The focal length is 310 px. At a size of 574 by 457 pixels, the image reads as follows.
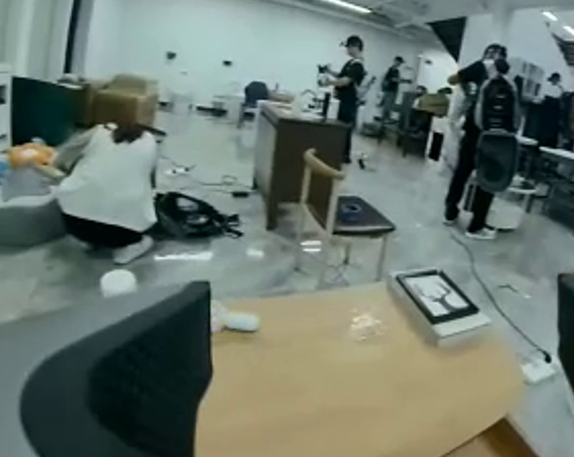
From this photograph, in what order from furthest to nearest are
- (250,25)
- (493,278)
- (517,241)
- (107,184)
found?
(250,25) → (517,241) → (493,278) → (107,184)

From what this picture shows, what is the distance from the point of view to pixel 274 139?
1.856 meters

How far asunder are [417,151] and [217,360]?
5.089 m

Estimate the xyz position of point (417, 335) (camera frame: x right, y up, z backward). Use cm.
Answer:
(30.2, -27.9, -73.2)

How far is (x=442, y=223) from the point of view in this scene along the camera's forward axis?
8.049 feet

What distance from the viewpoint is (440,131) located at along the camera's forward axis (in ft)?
12.764

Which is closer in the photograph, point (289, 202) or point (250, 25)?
point (289, 202)

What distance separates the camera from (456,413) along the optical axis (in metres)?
0.533

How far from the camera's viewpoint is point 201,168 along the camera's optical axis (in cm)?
307.4

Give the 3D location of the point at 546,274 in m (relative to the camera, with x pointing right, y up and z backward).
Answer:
(1.709, -0.440, -1.690)

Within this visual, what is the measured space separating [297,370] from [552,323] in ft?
4.888

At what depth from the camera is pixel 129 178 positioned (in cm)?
143.2

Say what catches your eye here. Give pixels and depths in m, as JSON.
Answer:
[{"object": "table", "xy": [352, 398], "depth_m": 0.588}]

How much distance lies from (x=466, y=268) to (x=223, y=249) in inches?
59.22

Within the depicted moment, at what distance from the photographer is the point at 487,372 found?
608mm

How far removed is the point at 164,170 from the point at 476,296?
268.4 centimetres

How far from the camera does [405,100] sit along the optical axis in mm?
4592

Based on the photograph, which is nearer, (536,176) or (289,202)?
(289,202)
